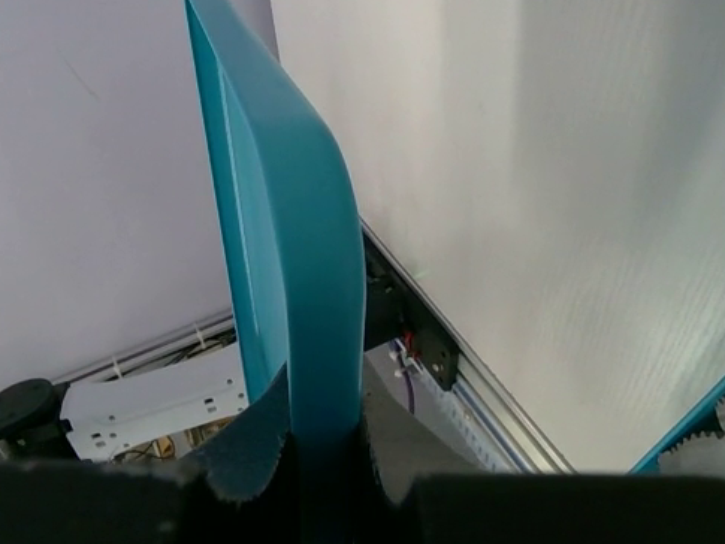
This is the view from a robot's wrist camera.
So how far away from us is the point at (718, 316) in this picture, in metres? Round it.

0.26 metres.

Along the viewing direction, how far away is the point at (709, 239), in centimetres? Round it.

25 centimetres.

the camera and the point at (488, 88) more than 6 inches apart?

Yes.

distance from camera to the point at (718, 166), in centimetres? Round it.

23 centimetres.

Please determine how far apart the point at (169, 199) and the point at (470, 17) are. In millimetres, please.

543 millimetres.

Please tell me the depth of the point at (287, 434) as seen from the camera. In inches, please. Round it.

3 inches.

